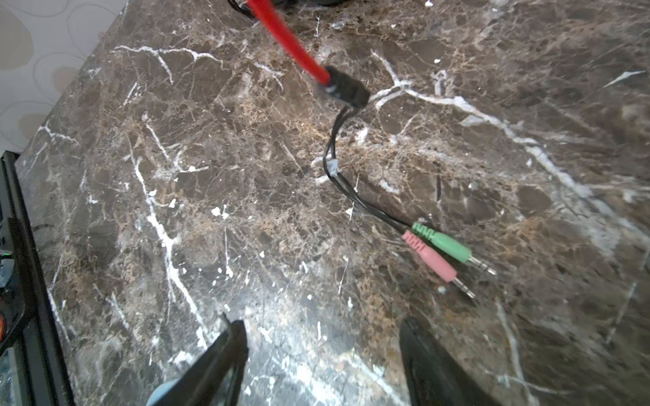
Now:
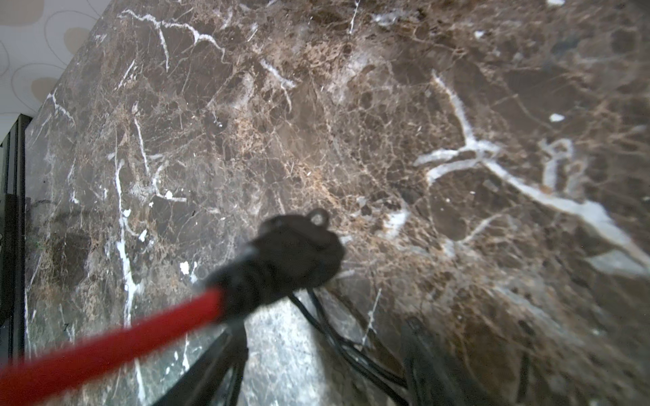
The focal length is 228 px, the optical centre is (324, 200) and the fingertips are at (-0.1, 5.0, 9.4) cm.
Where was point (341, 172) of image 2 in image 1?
[324, 117]
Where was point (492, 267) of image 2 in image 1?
[416, 141]
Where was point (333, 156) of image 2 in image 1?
[317, 109]
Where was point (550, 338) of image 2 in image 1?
[448, 164]
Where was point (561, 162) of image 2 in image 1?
[442, 81]
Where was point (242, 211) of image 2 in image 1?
[257, 160]
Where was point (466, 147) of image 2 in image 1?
[395, 85]
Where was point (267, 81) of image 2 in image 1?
[262, 75]
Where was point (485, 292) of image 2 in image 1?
[415, 154]
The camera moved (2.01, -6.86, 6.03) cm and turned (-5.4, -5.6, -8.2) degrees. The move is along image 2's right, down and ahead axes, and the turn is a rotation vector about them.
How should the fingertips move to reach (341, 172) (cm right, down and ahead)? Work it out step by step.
In image 1: (324, 117)
Lens distortion: small, but non-square pixels can throw off triangulation
Estimated depth ≈ 13.0 cm
Right of the camera = (x - centre x) × depth / focal length = (341 - 324) × 13.0 / 228 = 1.0 cm
Down from the camera = (y - centre y) × depth / focal length = (172 - 200) × 13.0 / 228 = -1.6 cm
Offset = (right, down, depth) - fingertips = (1.0, -1.6, 13.0) - (-0.1, 5.0, 9.4) = (1.1, -6.6, 3.6) cm
Between the fingers? no
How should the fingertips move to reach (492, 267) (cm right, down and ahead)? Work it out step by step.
In image 1: (416, 141)
Lens distortion: small, but non-square pixels can throw off triangulation
Estimated depth ≈ 9.2 cm
Right of the camera ≈ 6.7 cm
Down from the camera ≈ 2.5 cm
Offset = (right, down, depth) - fingertips = (6.7, 2.5, 9.2) - (-0.1, 5.0, 9.4) = (6.8, -2.5, -0.2) cm
Between the fingers? no
